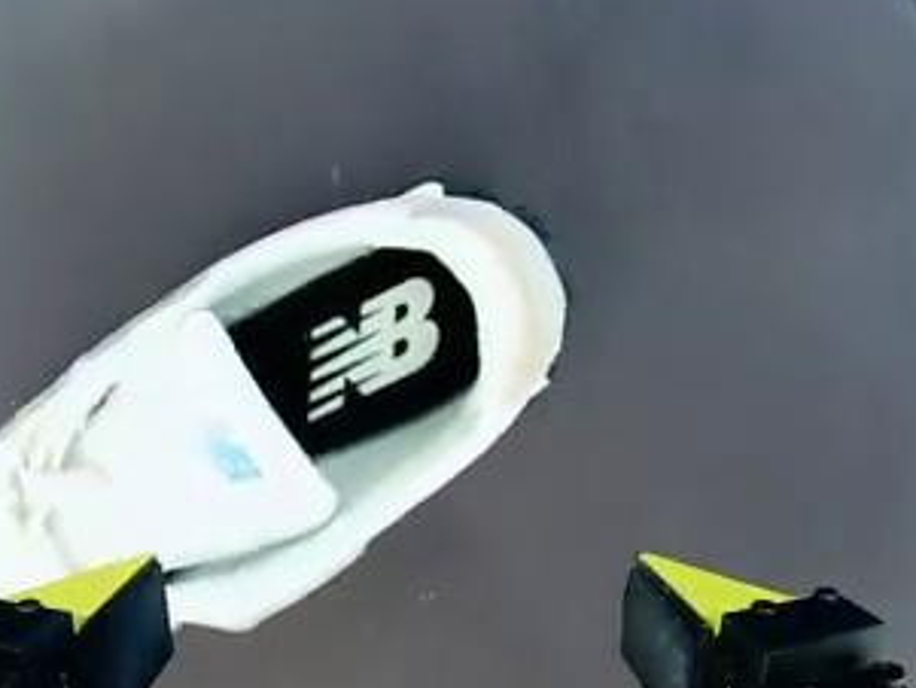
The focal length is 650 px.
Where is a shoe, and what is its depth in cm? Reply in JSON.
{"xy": [299, 397], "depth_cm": 22.4}
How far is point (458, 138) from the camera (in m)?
0.262
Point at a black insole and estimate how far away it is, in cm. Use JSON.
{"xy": [366, 351], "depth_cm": 22.1}
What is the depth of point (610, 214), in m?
0.260
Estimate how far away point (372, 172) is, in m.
0.263
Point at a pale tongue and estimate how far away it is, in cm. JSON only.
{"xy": [205, 473], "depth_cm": 17.2}
